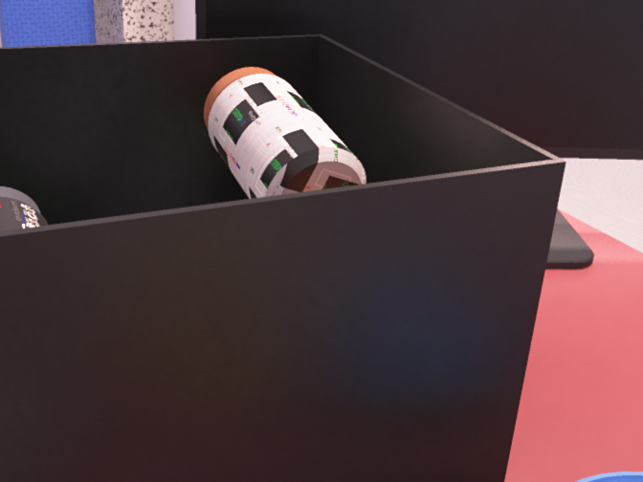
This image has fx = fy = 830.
distance the jar at (275, 137) and the spot at (165, 32)
Answer in cm. Roughly is fine.
183 cm

Of the two, the jar at (275, 137) and the spot at (165, 32), which is closest to the camera?
The jar at (275, 137)

Checking: how far is the spot at (509, 327) from my camera right now, in cm? Roughly is fine.
47 cm

